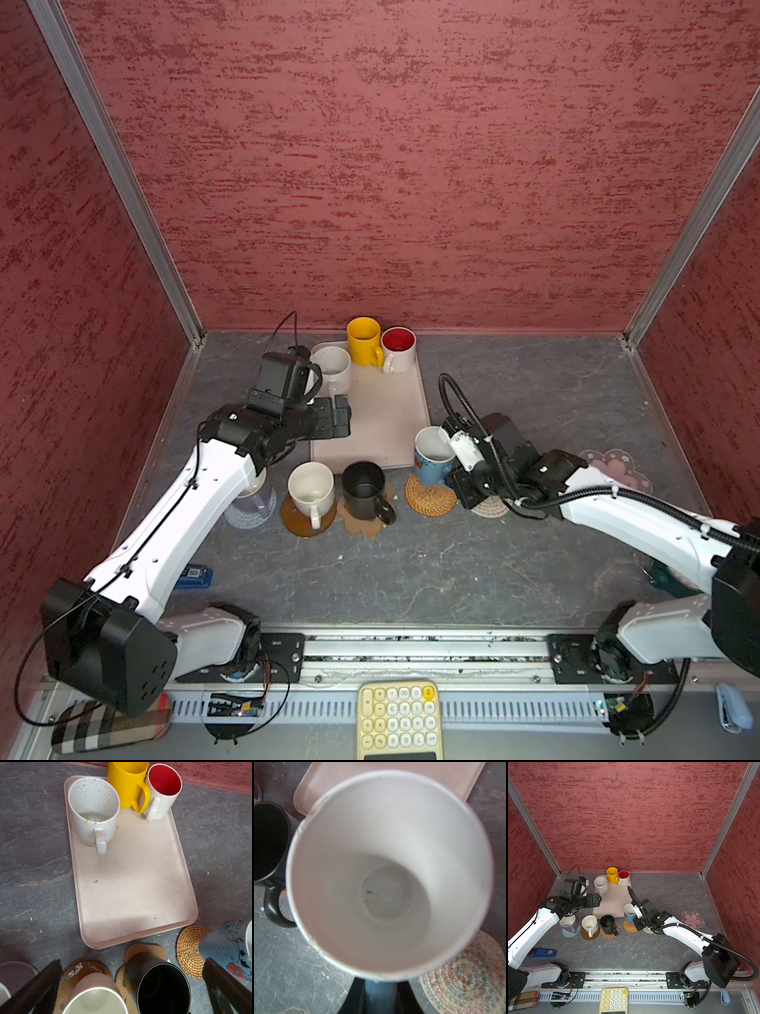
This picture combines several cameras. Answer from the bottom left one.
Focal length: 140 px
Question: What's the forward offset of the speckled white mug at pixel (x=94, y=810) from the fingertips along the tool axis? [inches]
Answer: 12.2 inches

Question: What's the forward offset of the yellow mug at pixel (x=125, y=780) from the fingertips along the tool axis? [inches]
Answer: 11.4 inches

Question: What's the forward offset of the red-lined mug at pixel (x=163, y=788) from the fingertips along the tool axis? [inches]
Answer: 14.5 inches

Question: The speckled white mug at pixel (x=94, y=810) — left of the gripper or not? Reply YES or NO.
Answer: YES

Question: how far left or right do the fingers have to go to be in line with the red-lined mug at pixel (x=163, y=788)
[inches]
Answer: 3.4 inches to the right

